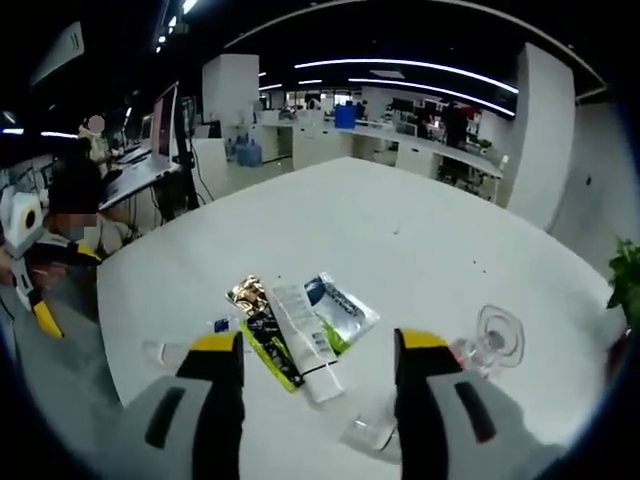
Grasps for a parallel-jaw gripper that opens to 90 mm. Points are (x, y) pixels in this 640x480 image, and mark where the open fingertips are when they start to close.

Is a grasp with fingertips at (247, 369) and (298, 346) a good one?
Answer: No

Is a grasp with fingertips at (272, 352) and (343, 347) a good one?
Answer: Yes

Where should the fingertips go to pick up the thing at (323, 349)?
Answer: [[275, 343], [326, 325]]

